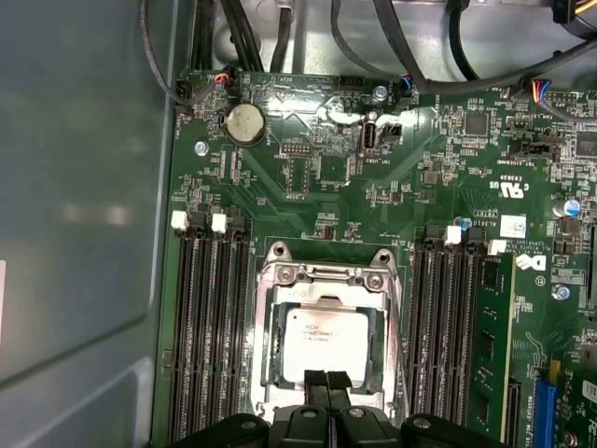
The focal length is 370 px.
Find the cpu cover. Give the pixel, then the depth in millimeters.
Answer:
(327,295), 191 millimeters

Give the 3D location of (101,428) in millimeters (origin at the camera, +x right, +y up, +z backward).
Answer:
(-86, -87, -160)

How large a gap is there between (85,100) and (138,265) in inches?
3.17

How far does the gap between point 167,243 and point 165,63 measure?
94 millimetres

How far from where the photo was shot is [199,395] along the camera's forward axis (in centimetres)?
19.7

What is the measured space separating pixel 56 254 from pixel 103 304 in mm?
37

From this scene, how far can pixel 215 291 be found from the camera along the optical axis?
7.76 inches

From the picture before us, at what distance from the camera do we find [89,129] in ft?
0.437

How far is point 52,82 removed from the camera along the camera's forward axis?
0.373ft

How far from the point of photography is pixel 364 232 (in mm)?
197

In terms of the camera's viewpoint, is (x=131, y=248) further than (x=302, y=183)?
No

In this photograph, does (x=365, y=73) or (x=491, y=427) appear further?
(x=365, y=73)

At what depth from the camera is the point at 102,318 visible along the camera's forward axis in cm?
15.0

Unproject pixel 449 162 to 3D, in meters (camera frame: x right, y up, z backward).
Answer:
(0.080, 0.035, -0.196)

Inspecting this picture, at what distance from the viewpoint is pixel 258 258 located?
0.199m

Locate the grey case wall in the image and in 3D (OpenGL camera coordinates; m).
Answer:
(85, 186), at (-0.078, 0.016, -0.134)

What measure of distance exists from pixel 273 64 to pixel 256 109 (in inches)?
1.48

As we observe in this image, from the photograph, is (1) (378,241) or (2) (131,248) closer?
(2) (131,248)

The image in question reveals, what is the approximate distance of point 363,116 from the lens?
0.198 m
